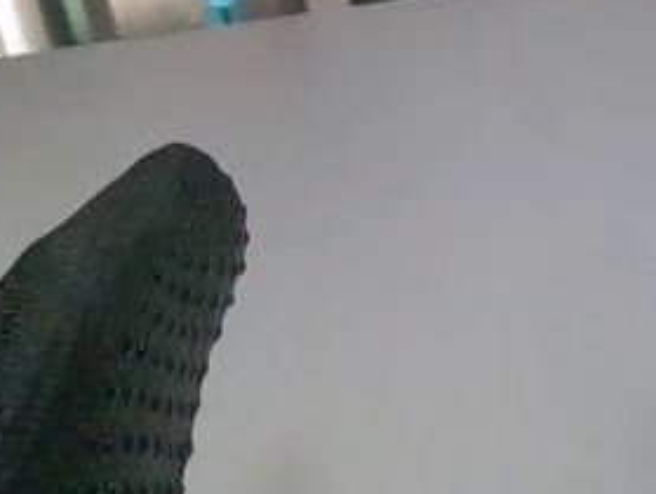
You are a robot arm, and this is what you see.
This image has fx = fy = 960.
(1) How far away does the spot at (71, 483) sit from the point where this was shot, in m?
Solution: 0.070
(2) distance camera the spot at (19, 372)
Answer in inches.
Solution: 2.7
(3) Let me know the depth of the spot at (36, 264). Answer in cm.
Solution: 7.9
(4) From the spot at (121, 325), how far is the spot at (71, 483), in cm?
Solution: 1.3
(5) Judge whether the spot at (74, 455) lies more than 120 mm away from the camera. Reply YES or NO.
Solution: NO
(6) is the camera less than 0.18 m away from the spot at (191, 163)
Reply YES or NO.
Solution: YES
